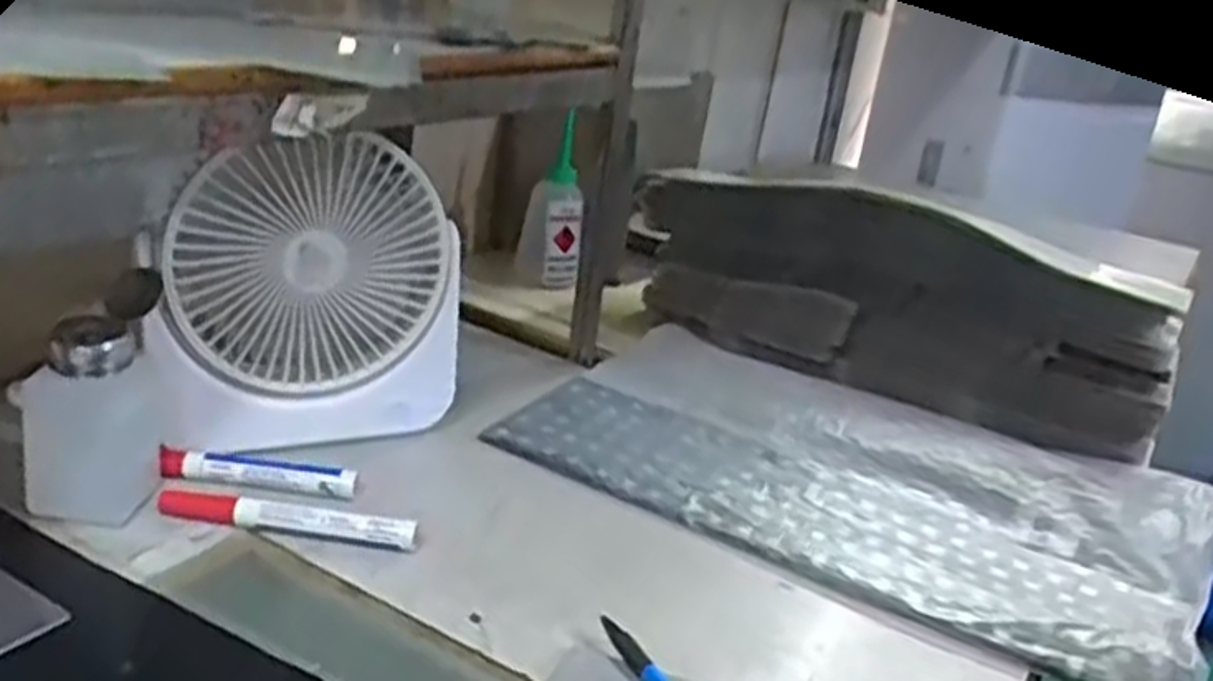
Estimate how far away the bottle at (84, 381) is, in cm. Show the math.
Opposite edges: (123, 272), (120, 525)
Actual size across the view ≈ 13.5 cm
Size in the image = √((123 - 120)² + (525 - 272)²) = 253 px
Focal length ≈ 1060 px
Distance = focal length · actual size / size in the image = 1060 · 13.5 / 253 = 56.6 cm
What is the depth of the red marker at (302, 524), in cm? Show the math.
Opposite edges: (157, 499), (415, 537)
Actual size across the view ≈ 14.2 cm
Size in the image = √((415 - 157)² + (537 - 499)²) = 261 px
Distance = focal length · actual size / size in the image = 1060 · 14.2 / 261 = 57.7 cm
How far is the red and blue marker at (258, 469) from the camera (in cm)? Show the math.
Opposite edges: (159, 461), (355, 485)
Actual size across the view ≈ 11.4 cm
Size in the image = √((355 - 159)² + (485 - 461)²) = 197 px
Distance = focal length · actual size / size in the image = 1060 · 11.4 / 197 = 61.3 cm
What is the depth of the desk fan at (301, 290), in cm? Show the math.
Opposite edges: (307, 137), (305, 445)
Actual size across the view ≈ 18.8 cm
Size in the image = √((307 - 305)² + (445 - 137)²) = 308 px
Distance = focal length · actual size / size in the image = 1060 · 18.8 / 308 = 64.7 cm
